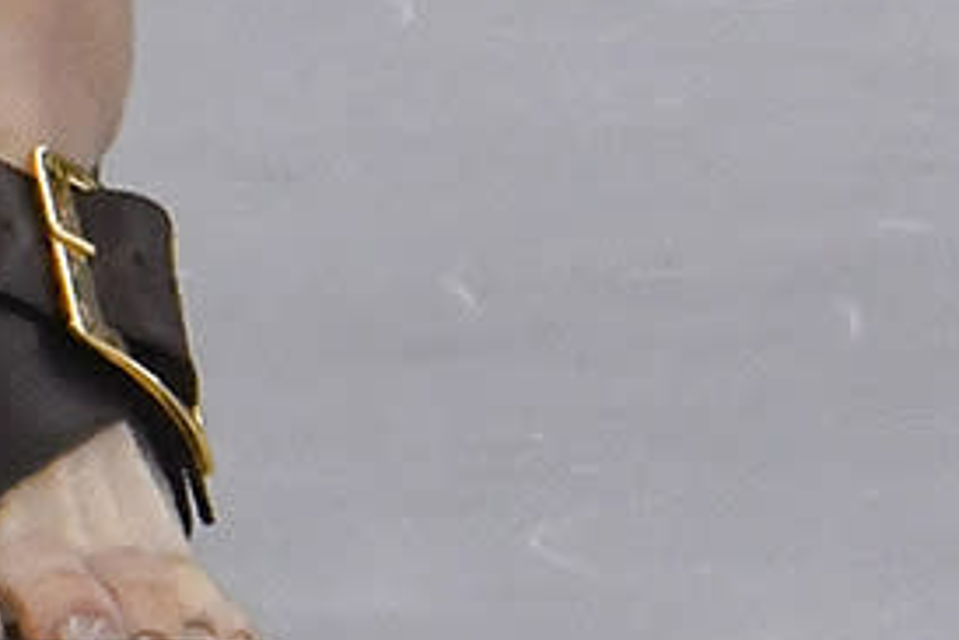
Need the gold buckle at pixel [85, 309]'s length. Roughly is fine. Reply in plain English. Answer: The physical length of the gold buckle at pixel [85, 309] comes to roughly 6 centimeters.
